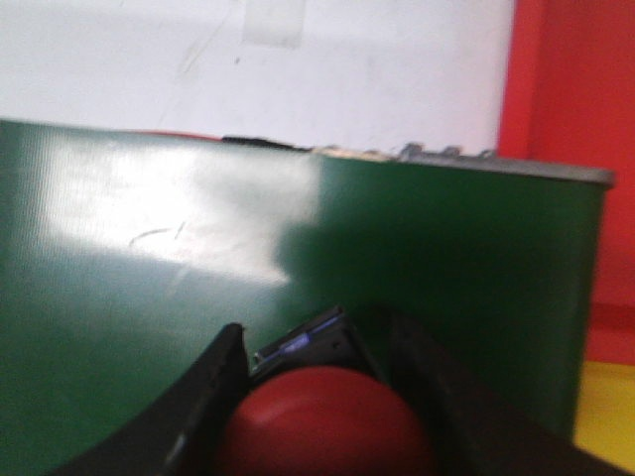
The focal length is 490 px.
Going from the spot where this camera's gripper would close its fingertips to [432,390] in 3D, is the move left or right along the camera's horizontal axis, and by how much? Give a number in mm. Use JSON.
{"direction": "right", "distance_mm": 17}

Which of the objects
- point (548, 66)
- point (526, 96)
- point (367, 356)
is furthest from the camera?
point (548, 66)

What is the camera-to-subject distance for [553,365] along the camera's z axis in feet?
0.568

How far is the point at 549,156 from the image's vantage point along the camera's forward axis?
243 mm

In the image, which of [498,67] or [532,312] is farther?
[498,67]

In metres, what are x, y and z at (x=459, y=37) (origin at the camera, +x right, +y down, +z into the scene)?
(0.074, -0.096, 0.249)

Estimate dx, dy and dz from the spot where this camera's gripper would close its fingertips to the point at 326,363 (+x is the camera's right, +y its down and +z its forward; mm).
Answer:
(0, -1, -5)

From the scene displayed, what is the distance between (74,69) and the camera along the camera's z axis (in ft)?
0.834

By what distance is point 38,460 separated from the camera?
176mm

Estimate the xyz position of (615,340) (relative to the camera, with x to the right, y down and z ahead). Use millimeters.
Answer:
(128, 49, 210)

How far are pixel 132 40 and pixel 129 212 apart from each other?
4.77 inches

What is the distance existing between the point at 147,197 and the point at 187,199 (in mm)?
14

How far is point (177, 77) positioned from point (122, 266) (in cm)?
11.8

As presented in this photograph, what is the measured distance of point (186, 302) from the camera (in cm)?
17.7

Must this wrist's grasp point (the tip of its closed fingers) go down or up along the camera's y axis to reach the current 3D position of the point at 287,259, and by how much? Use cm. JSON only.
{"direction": "up", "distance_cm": 2.0}

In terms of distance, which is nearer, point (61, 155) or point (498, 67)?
point (61, 155)

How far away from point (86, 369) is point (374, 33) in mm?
201

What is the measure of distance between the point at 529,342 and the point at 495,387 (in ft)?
0.065

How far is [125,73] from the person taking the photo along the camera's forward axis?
25.3 centimetres

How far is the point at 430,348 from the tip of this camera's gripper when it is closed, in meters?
0.030

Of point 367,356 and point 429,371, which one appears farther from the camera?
point 367,356

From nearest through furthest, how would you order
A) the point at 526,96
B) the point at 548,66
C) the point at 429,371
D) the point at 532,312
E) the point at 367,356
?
the point at 429,371 → the point at 367,356 → the point at 532,312 → the point at 526,96 → the point at 548,66

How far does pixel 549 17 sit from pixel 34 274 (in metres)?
0.260

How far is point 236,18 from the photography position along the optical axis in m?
0.253

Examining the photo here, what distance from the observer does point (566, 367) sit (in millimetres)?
173

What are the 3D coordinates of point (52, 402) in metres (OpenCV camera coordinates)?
(-0.094, 0.063, 0.177)

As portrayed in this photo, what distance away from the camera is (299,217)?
0.177 meters
